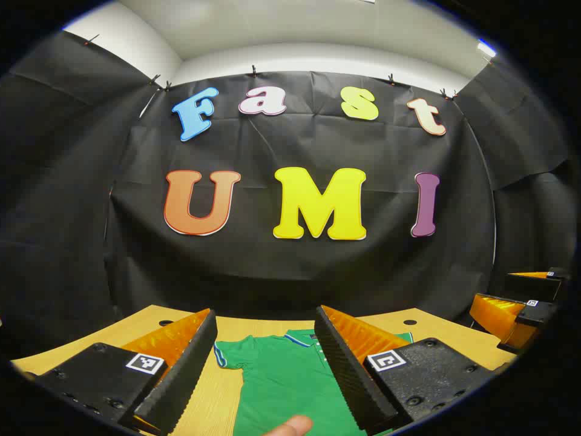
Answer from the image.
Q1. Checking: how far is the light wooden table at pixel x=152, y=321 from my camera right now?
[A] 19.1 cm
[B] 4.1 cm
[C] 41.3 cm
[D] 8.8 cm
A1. C

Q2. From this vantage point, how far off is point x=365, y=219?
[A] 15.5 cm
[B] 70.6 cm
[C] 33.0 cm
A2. B

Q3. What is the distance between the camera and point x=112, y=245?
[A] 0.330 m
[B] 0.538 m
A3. B

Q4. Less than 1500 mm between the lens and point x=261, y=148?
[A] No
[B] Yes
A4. B

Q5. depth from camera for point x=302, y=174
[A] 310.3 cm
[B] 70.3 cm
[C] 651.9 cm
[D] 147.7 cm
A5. B

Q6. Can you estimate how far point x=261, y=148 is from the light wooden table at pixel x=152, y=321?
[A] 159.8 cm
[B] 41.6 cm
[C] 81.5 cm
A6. C

